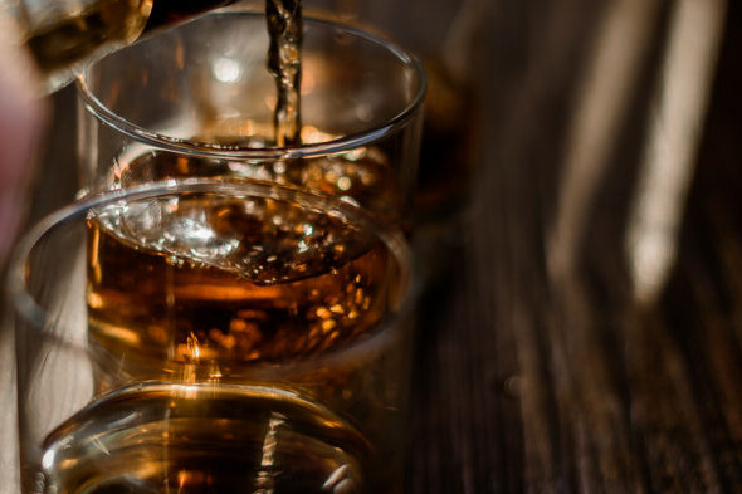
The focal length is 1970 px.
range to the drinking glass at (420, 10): 539 mm
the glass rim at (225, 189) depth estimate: 370 mm
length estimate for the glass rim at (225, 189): 73 mm
